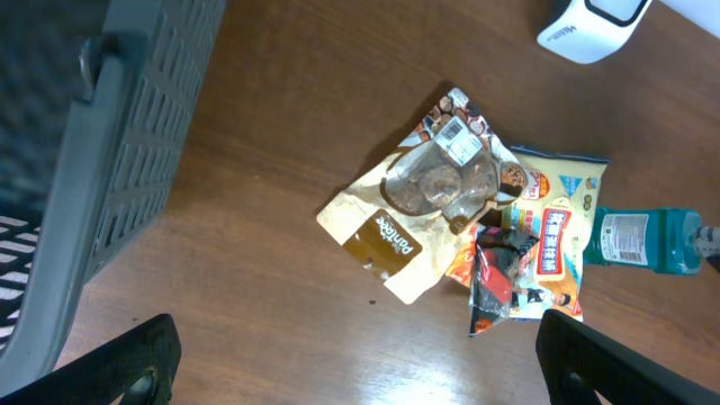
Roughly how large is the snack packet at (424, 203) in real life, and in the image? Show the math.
True size ~ 22.0 cm
Edges: (361, 262), (496, 137)
Size in pixels = sqrt((496 - 361)**2 + (262 - 137)**2) = 184 px
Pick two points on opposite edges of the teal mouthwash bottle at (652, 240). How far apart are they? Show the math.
True size ~ 7.0 cm
Edges: (650, 268), (655, 209)
Size in pixels = sqrt((655 - 650)**2 + (268 - 209)**2) = 59 px
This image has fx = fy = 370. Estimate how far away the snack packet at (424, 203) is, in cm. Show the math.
Distance = focal length * true size / size in pixels = 370 * 22.0 / 184 = 44.2 cm
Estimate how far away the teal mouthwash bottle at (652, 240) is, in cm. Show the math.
Distance = focal length * true size / size in pixels = 370 * 7.0 / 59 = 43.9 cm
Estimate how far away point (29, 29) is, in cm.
32.7
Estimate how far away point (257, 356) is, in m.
0.430
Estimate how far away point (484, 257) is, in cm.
43.5
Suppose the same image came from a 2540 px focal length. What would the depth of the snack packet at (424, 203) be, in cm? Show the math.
Distance = focal length * true size / size in pixels = 2540 * 22.0 / 184 = 303.7 cm
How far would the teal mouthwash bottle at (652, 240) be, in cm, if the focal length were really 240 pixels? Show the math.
Distance = focal length * true size / size in pixels = 240 * 7.0 / 59 = 28.5 cm
